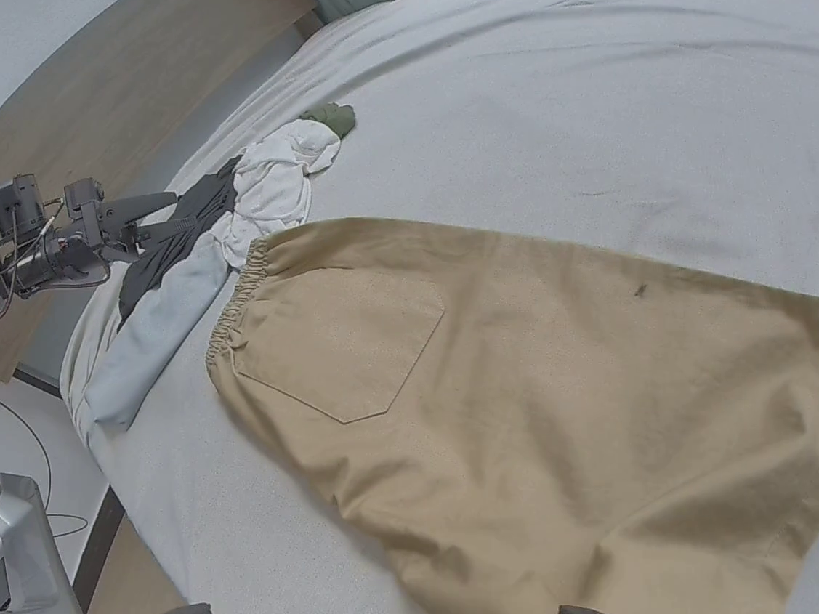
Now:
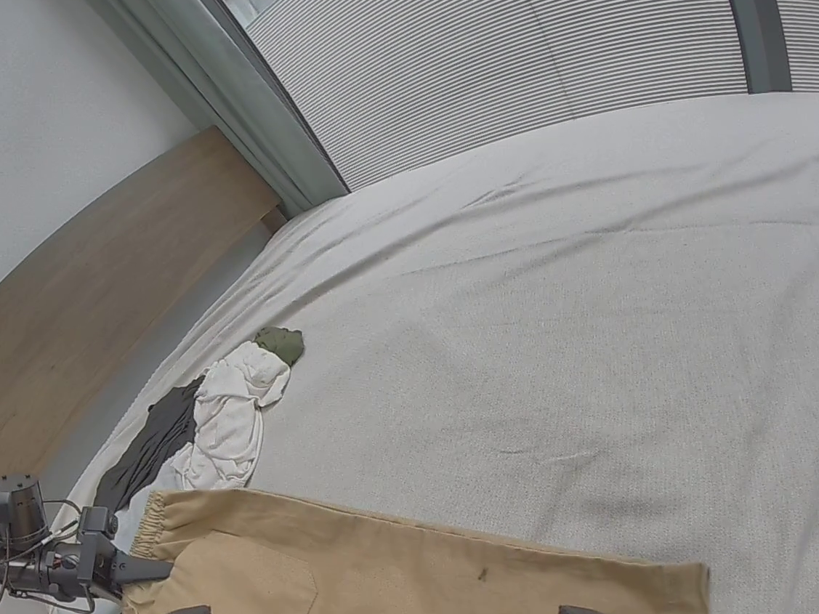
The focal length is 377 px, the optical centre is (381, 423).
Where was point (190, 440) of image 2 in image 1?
[230, 210]
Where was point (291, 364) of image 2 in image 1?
[341, 136]
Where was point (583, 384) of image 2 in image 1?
[661, 151]
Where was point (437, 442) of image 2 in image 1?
[511, 185]
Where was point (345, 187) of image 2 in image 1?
out of view
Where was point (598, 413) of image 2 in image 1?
[676, 174]
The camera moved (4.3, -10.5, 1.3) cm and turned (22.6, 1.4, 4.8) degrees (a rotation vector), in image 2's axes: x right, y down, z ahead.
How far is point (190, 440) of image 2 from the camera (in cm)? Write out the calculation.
Match in image 1: (230, 210)
Lens distortion: too large to triangulate
Estimated depth: about 53.0 cm
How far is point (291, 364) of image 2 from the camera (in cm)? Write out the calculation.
Match in image 1: (341, 136)
Lens distortion: too large to triangulate
Estimated depth: about 56.7 cm
